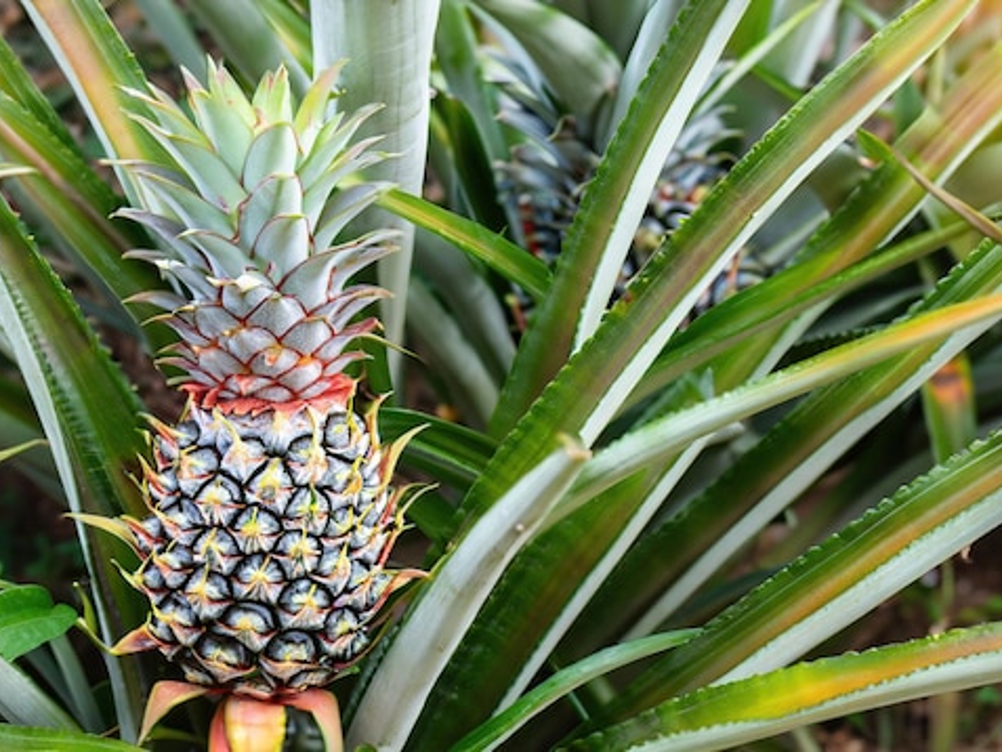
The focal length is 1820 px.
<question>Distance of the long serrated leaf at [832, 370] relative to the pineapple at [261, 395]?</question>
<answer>0.273 m</answer>
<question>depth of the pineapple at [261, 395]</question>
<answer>0.859 m</answer>
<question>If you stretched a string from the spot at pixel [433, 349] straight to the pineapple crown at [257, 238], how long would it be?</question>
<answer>0.334 m</answer>
